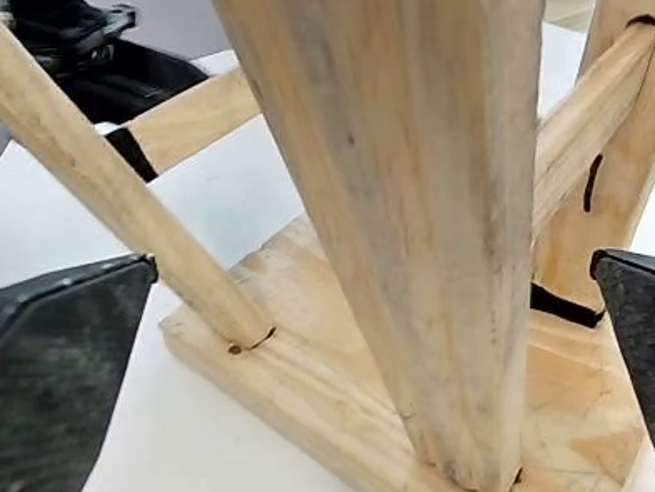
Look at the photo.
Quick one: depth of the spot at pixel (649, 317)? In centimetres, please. I'd estimate 7.7 cm.
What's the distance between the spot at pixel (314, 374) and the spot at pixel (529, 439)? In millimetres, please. Roughly 96 mm.
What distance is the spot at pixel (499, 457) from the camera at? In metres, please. Its depth is about 0.137 m.
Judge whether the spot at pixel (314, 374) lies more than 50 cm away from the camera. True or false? False
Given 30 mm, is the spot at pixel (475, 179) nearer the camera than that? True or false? False
